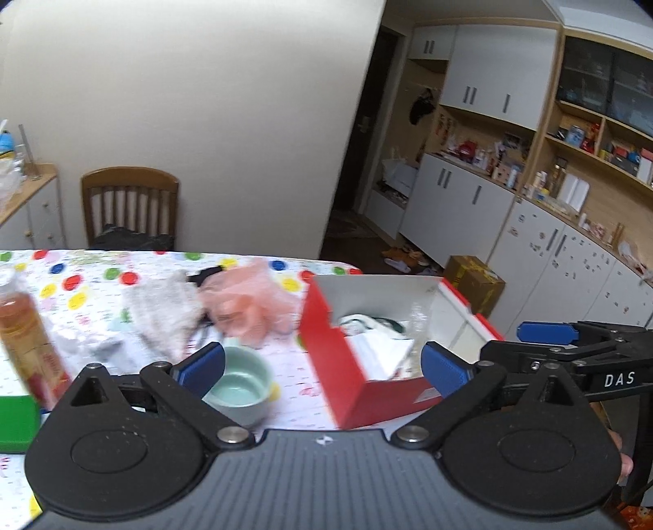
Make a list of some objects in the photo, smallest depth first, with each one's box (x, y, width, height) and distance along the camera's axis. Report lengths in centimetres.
1. white plastic bag: [42, 314, 81, 64]; 30.8 cm
2. red and white box: [299, 275, 203, 154]; 32.4 cm
3. light green cup: [204, 346, 69, 82]; 35.7 cm
4. pink plastic bag: [199, 259, 100, 88]; 42.2 cm
5. clear plastic bottle: [406, 302, 24, 75]; 47.7 cm
6. wooden chair: [81, 167, 98, 79]; 106.7 cm
7. white cabinet: [506, 226, 111, 114]; 134.1 cm
8. white cabinet: [440, 24, 117, 106]; 156.1 cm
9. white cabinet: [488, 199, 77, 136]; 160.3 cm
10. brown cardboard box: [444, 256, 61, 62]; 168.9 cm
11. white cabinet: [408, 26, 49, 34]; 207.1 cm
12. white cabinet: [400, 155, 113, 110]; 220.6 cm
13. white cabinet: [365, 190, 39, 49]; 296.0 cm

